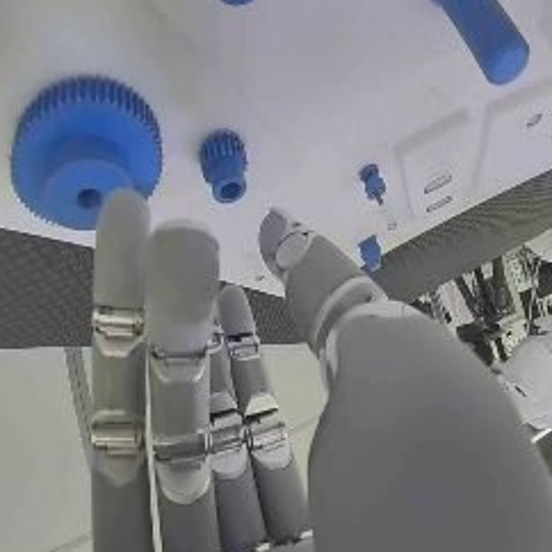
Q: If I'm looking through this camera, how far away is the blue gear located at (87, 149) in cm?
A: 9.8 cm
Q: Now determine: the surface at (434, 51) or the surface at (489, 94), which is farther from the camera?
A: the surface at (489, 94)
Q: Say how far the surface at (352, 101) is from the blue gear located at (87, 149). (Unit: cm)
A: 11.7 cm
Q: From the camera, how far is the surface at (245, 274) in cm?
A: 28.1 cm
